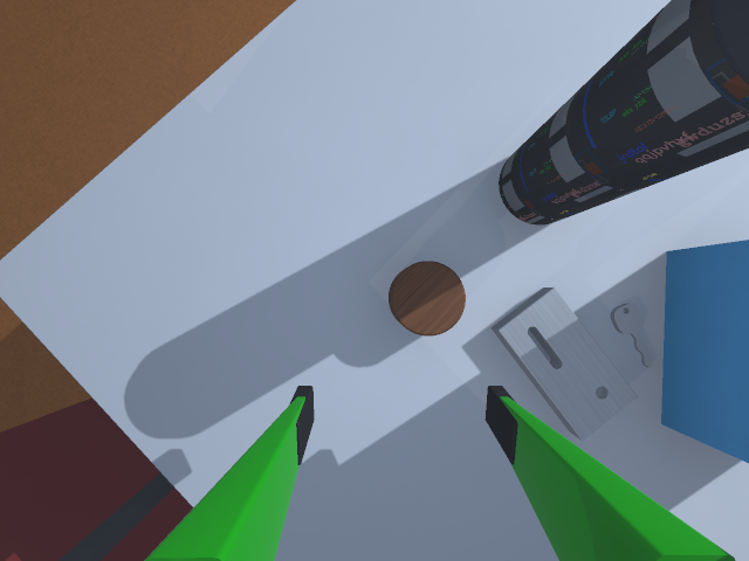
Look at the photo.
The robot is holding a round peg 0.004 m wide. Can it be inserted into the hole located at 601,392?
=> Yes.
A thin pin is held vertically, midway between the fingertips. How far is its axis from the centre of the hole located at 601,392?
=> 0.127 m.
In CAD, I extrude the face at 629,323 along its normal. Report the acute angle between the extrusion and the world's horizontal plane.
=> 90 degrees.
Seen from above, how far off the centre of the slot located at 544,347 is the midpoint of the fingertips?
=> 0.095 m.
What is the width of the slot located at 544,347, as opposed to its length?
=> 0.007 m.
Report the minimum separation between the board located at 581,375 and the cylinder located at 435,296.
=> 0.027 m.
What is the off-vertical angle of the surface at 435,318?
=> 90 degrees.
